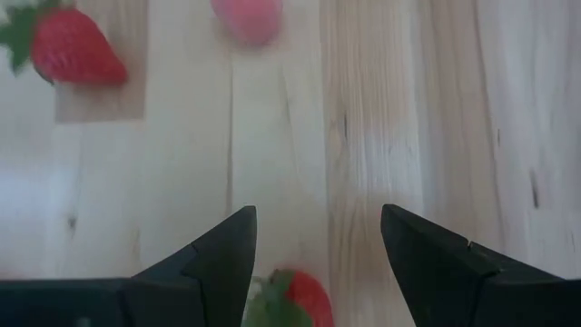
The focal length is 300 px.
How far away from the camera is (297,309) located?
12.7cm

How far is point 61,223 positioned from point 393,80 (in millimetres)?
173

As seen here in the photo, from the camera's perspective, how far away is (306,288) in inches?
5.06

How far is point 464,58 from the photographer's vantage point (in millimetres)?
141

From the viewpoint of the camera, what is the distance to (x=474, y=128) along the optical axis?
137mm

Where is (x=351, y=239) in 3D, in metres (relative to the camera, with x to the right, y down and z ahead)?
(0.027, 0.033, 0.133)

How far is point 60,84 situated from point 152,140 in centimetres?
5.8

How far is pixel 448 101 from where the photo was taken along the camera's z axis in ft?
0.456

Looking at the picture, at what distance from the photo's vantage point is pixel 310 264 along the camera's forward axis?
0.132 m

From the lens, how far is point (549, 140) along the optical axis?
135 millimetres

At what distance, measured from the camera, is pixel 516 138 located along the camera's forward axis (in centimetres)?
13.6

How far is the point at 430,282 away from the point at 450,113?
93 millimetres

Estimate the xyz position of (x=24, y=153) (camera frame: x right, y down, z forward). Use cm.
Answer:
(-13.2, -0.6, 14.5)

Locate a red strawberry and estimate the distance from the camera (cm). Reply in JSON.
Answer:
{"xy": [295, 300], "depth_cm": 12.8}

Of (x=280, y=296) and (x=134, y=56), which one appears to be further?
(x=134, y=56)

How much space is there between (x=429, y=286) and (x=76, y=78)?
161 mm
